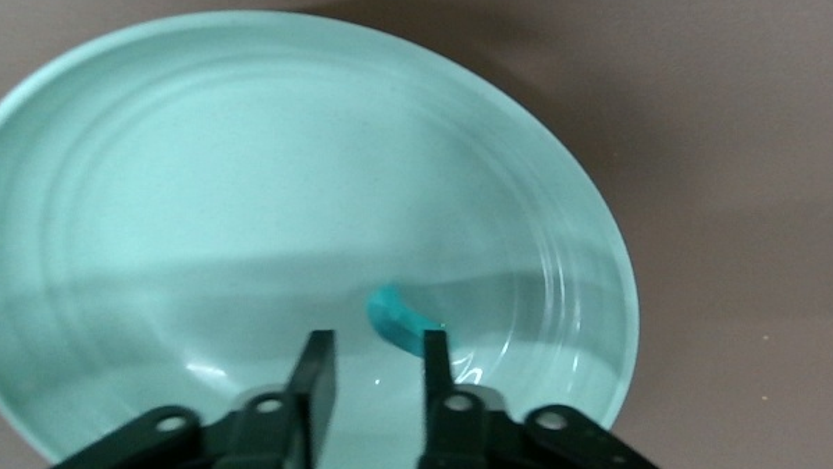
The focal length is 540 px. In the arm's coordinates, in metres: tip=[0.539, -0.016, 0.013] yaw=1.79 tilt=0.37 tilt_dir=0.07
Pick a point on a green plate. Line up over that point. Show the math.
Green plate: pixel (198, 192)
Where the gripper would land: (380, 334)
Gap right in the image ≈ -0.055 m
Gap up in the image ≈ 0.048 m
Image right, in the arm's axes = (cos(yaw), sin(yaw)) = (cos(1.79), sin(1.79)) = (-0.217, 0.976)
Image up, in the arm's axes = (-sin(yaw), cos(yaw)) = (-0.976, -0.217)
Move = gap right × image right + gap up × image up = -0.055 × (-0.217, 0.976) + 0.048 × (-0.976, -0.217) = (-0.035, -0.064) m
Target = tip + move = (0.539, -0.016) + (-0.035, -0.064) = (0.504, -0.080) m
Length of the move = √((-0.035)² + (-0.064)²) = 0.073 m
Lined up already (within 0.02 m)? 0.073 ≥ 0.02, so no
